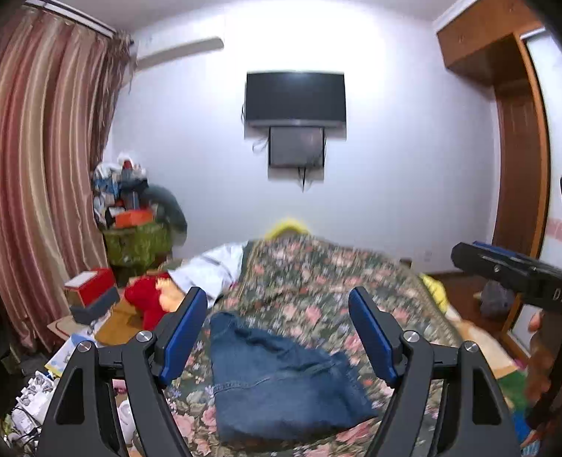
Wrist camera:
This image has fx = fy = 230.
Query: Find a white garment and give the pixel. It may not be in the frame, in which case answer 'missing'.
Result: (210, 270)
